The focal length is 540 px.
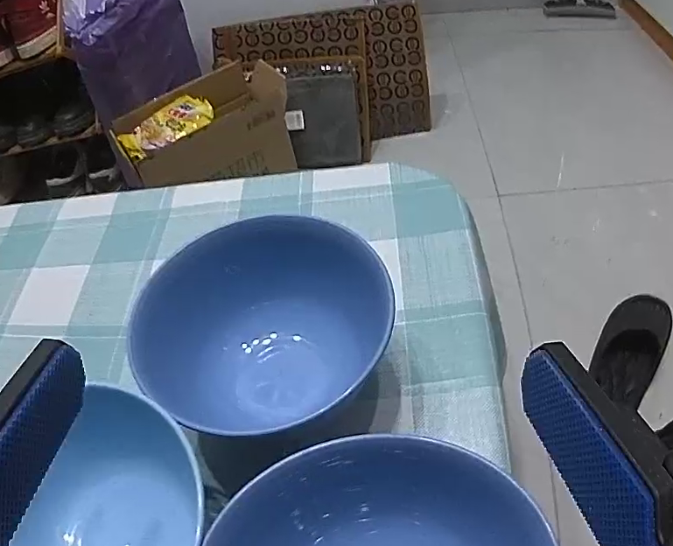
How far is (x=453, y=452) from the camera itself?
248mm

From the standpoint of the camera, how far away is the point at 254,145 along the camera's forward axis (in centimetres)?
99.2

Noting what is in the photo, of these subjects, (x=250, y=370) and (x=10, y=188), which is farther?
(x=10, y=188)

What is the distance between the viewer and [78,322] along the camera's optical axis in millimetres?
448

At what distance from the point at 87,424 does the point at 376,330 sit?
0.634 ft

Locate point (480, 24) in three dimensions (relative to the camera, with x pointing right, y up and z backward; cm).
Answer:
(49.9, 82.1, -163.0)

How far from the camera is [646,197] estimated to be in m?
1.03

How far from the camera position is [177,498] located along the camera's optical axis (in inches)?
12.20

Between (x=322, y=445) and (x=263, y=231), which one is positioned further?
(x=263, y=231)

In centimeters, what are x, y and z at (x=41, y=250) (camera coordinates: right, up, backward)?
(-31.9, 1.6, -52.1)

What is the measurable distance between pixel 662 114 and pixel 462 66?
0.61 meters

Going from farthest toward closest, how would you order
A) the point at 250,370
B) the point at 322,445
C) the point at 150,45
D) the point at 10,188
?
1. the point at 10,188
2. the point at 150,45
3. the point at 250,370
4. the point at 322,445

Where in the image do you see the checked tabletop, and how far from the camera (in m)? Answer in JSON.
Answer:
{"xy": [33, 258], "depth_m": 0.514}

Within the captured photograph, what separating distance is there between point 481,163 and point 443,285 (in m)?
0.84

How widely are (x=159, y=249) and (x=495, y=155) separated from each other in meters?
0.91

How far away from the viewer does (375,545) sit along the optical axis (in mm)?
280

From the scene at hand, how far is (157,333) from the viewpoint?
34.4cm

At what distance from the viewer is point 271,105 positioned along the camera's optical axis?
0.97 metres
